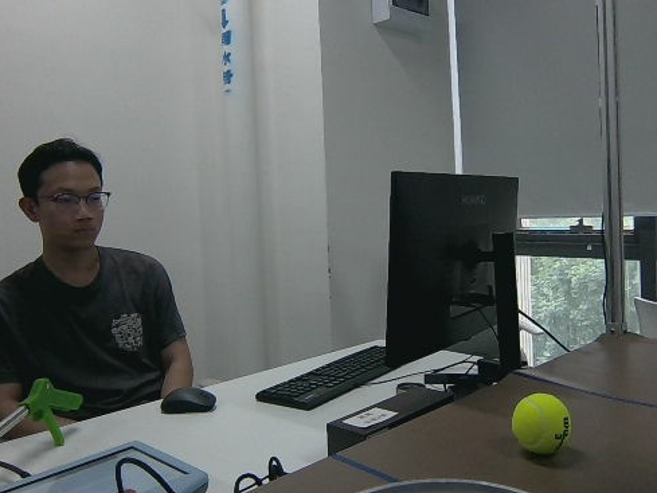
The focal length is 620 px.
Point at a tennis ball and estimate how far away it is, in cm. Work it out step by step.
Location: (540, 417)
Endpoints: (541, 394), (541, 453)
Span in the image = 453 - 394 = 59 px
Actual span ≈ 6.6 cm
Distance = focal length × actual span / span in the image = 620 × 6.6 / 59 = 69.4 cm
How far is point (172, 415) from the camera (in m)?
1.201
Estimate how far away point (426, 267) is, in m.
1.062
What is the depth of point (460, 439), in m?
0.775
